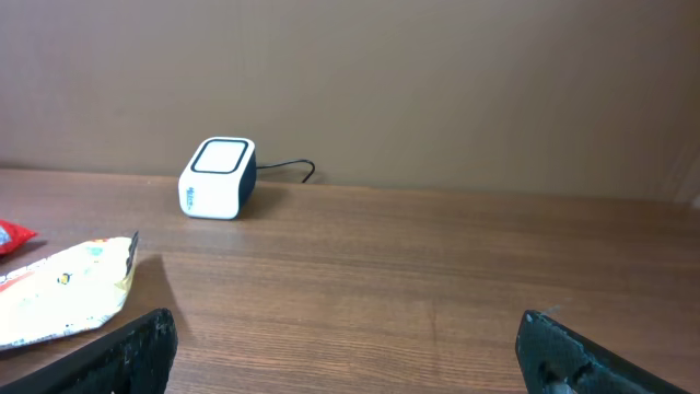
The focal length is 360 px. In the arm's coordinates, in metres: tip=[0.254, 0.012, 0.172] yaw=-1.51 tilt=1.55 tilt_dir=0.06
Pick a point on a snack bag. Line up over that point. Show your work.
Snack bag: at (63, 293)
Going straight down, the gripper lands: below the image
Offset right in the image ≈ -0.245 m
Offset up in the image ≈ 0.170 m
Image right, in the arm's axes = (cos(yaw), sin(yaw)) = (cos(-1.51), sin(-1.51)) = (0.061, -0.998)
Image up, in the arm's axes = (-sin(yaw), cos(yaw)) = (0.998, 0.061)
Move = offset right · image right + offset up · image up = -0.245 · (0.061, -0.998) + 0.170 · (0.998, 0.061) = (0.155, 0.255) m
Target = tip + move = (0.254, 0.012) + (0.155, 0.255) = (0.409, 0.267) m
Length of the move = √(0.155² + 0.255²) = 0.298 m
Already lined up (within 0.02 m)? 0.298 ≥ 0.02, so no
